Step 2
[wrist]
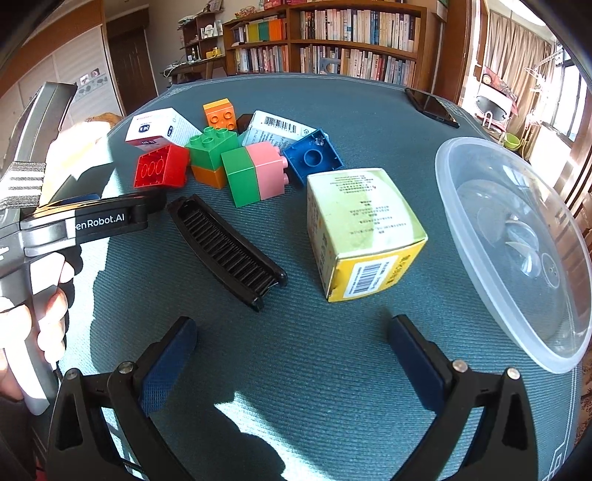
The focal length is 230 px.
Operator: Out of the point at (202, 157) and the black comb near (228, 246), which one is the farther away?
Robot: the point at (202, 157)
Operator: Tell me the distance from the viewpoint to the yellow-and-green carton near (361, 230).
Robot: 86 mm
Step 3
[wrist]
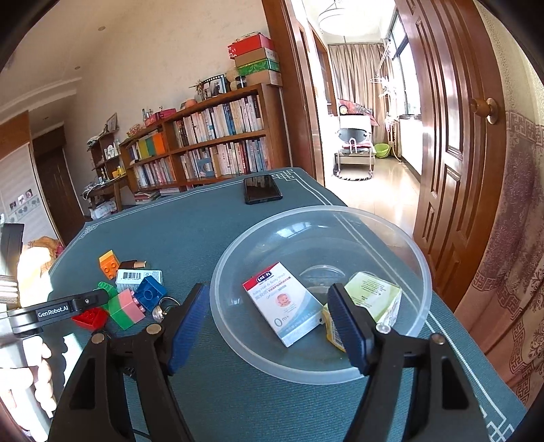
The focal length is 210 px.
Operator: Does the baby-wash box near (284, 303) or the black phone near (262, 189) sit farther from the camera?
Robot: the black phone
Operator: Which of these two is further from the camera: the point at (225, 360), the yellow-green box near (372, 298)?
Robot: the point at (225, 360)
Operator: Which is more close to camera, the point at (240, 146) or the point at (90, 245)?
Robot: the point at (90, 245)
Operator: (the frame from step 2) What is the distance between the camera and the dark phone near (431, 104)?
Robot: 292 mm
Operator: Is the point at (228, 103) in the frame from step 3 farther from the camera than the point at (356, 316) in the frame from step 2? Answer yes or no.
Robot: yes
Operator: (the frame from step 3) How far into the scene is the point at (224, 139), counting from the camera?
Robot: 1137 mm
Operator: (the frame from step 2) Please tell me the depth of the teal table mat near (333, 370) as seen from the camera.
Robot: 97 mm
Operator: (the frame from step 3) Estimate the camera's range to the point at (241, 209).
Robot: 408 mm
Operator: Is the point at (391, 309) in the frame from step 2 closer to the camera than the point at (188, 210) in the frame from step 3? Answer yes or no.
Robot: yes
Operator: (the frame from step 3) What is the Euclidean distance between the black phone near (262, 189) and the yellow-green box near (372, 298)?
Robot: 372 mm
